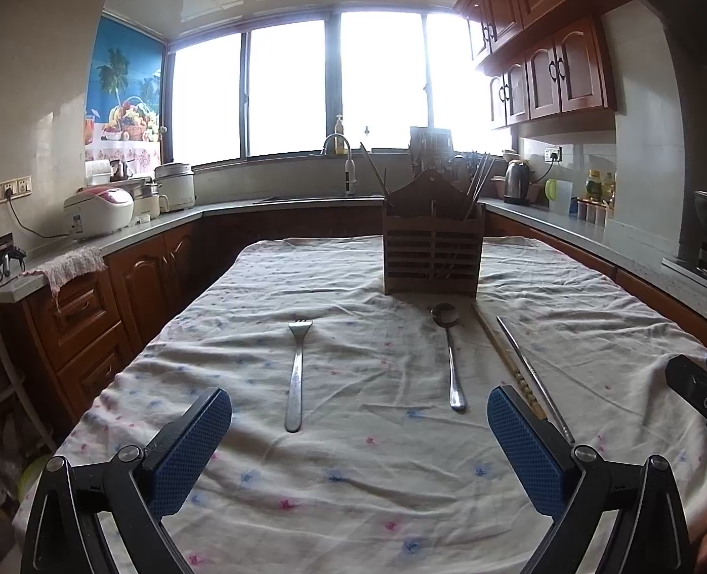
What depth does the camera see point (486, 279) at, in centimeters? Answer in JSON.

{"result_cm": 51.2}

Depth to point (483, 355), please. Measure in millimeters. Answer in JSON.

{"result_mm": 299}

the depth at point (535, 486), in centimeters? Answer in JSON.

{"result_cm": 6.2}

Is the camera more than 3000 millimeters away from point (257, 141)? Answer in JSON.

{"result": false}

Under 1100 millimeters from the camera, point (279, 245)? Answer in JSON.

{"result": true}

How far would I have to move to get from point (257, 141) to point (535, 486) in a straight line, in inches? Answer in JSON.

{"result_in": 94.3}

